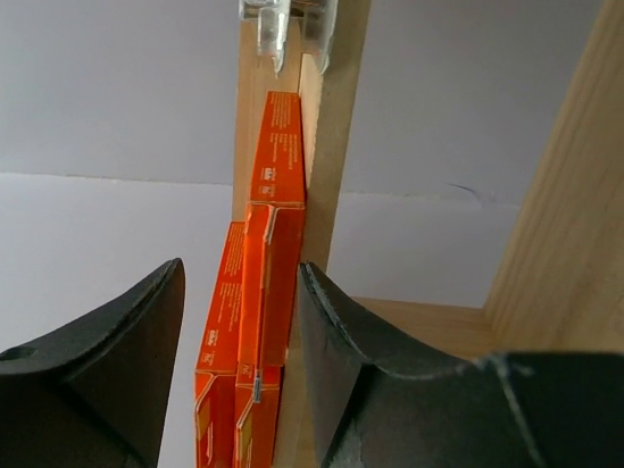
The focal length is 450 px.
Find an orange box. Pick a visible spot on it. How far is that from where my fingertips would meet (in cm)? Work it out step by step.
Where the fingertips would meet: pixel (242, 266), depth ≈ 14.9 cm
Orange box: pixel (276, 205), depth ≈ 18.9 cm
Ahead = object depth - fingertip depth = 18.9 - 14.9 = 4.0 cm
Right of the fingertips ≈ 1.3 cm
Down from the fingertips ≈ -2.1 cm
Straight-line distance = sqrt(ahead^2 + right^2 + down^2) = sqrt(4.0^2 + 1.3^2 + (-2.1)^2) = 4.7 cm
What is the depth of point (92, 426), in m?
0.067
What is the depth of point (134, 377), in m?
0.089
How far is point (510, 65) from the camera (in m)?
0.500
